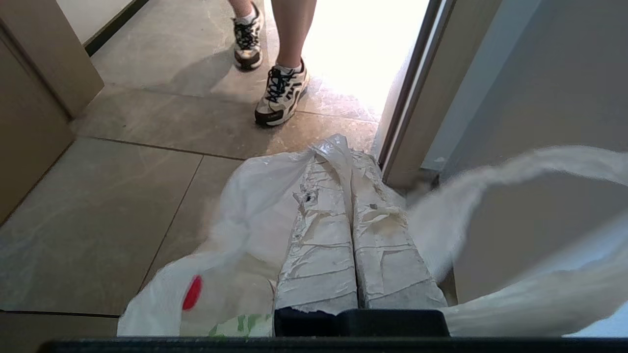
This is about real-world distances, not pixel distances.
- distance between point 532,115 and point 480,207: 20.2 cm
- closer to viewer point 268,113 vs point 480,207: point 480,207
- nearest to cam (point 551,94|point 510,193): point 551,94
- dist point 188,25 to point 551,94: 142.5 cm
